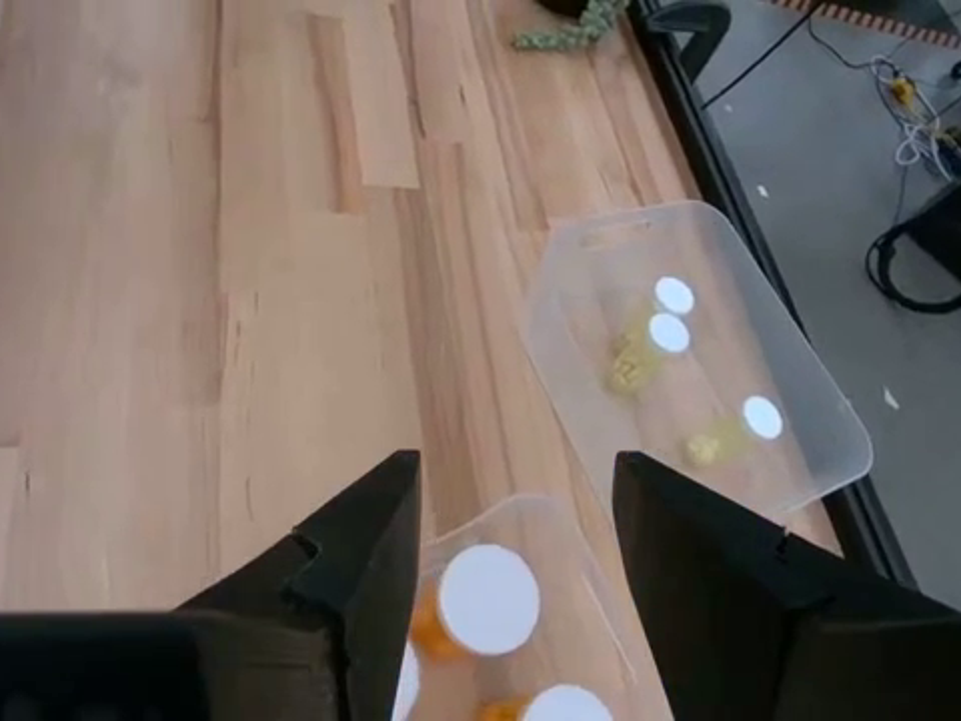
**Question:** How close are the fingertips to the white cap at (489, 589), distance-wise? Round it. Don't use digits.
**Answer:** eighteen centimetres

